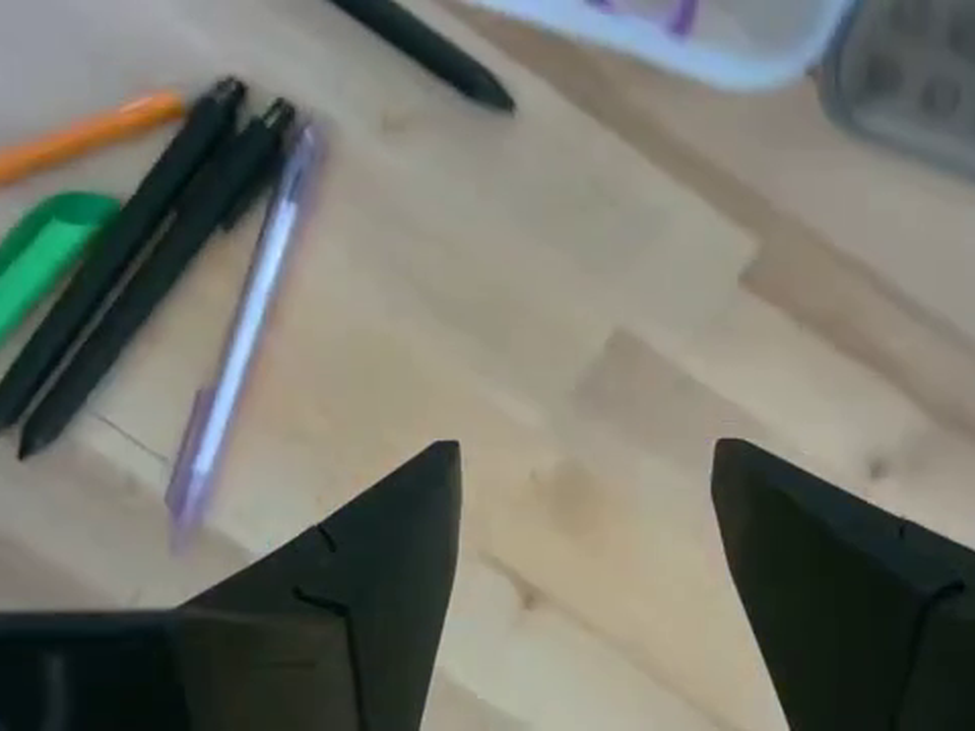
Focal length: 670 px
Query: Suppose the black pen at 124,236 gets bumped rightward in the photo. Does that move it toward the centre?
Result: yes
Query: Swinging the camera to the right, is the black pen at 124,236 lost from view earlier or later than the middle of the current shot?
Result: earlier
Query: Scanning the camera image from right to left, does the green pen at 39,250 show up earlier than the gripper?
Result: no
